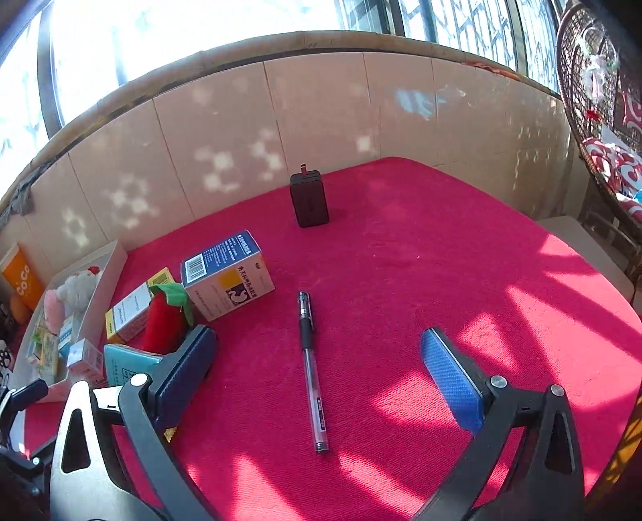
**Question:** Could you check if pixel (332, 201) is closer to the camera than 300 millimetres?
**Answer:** Nope

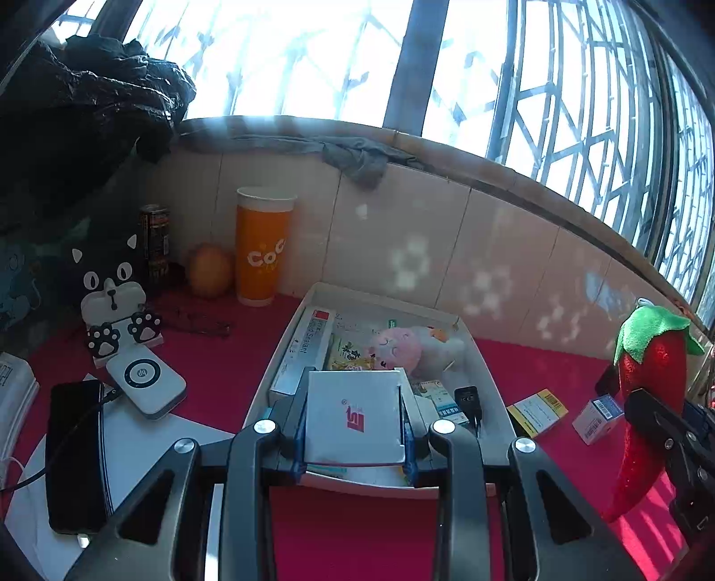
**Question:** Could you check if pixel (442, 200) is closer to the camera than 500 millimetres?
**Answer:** Yep

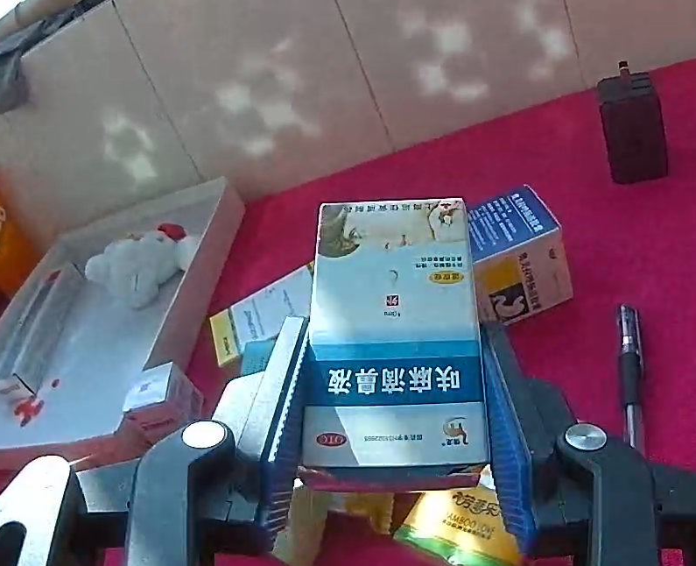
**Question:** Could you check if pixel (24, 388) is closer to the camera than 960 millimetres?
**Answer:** Yep

